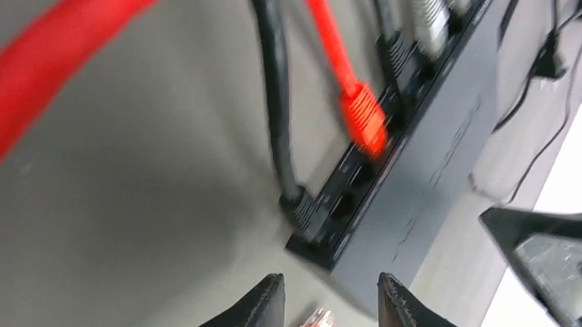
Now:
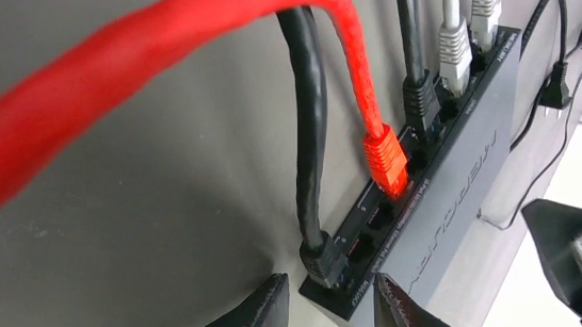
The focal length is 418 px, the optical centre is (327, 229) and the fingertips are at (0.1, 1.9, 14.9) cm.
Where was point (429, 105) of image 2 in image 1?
[402, 66]
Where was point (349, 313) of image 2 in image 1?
[331, 265]
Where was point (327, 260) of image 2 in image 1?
[306, 213]
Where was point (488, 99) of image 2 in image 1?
[466, 62]
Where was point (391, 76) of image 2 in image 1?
[366, 38]
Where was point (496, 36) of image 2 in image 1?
[471, 0]
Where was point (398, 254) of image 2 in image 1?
[379, 210]
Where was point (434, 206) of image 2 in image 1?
[416, 166]
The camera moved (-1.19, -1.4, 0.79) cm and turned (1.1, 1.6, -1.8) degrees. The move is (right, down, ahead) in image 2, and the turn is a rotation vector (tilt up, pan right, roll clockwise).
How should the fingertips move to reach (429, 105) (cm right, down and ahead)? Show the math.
In image 1: (402, 66)
Lens distortion: small
Without the rotation = (402, 66) rotated by (-1.1, -1.6, 1.8) degrees = (394, 78)
Parallax in x = 394 − 429 = -35 px
Pixels from centre = 394 − 327 = 67 px
Depth = (focal length × move right − pixels from centre × move ahead) / parallax = (418 × (-1.19) − 67 × 0.79) / (-35) = (-497.42 − 52.93) / (-35) = -550.35 / (-35) = 15.7 cm
Right of the camera = (x − centre x) × depth / focal length = (429 − 327) × 15.7 / 418 = 3.8 cm
Down from the camera = (y − centre y) × depth / focal length = (105 − 229) × 15.7 / 418 = -4.7 cm
From the fingertips = (right, down, depth) − fingertips = (3.8, -4.7, 15.7) − (0.1, 1.9, 14.9) = (3.7, -6.6, 0.8) cm
Is that point where the fingertips would close? no
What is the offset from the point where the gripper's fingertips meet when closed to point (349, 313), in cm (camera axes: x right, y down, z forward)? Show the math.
In image 1: (331, 265)
Lens distortion: small
Without the rotation = (331, 265) rotated by (-1.1, -1.6, 1.8) degrees = (318, 273)
Parallax in y = 273 − 313 = -40 px
Pixels from centre = 273 − 229 = 44 px
Depth = (focal length × move down − pixels from centre × move ahead) / parallax = (418 × (-1.4) − 44 × 0.79) / (-40) = (-585.2 − 34.76) / (-40) = -619.96 / (-40) = 15.5 cm
Right of the camera = (x − centre x) × depth / focal length = (349 − 327) × 15.5 / 418 = 0.8 cm
Down from the camera = (y − centre y) × depth / focal length = (313 − 229) × 15.5 / 418 = 3.1 cm
From the fingertips = (right, down, depth) − fingertips = (0.8, 3.1, 15.5) − (0.1, 1.9, 14.9) = (0.7, 1.2, 0.6) cm
Is that point where the fingertips would close? maybe
